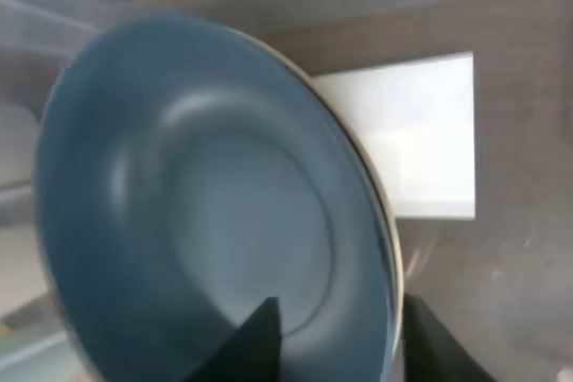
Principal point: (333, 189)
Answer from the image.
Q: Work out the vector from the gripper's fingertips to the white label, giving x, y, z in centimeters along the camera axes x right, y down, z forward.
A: (3.6, -5.9, 6.6)
